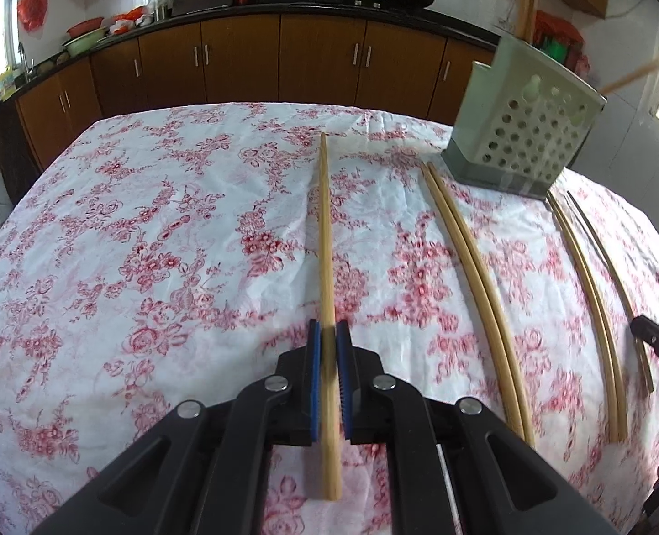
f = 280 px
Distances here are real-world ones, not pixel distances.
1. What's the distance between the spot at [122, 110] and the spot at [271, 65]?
36.9 inches
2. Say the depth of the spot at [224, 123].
9.9 inches
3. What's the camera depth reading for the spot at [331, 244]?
6.4 inches
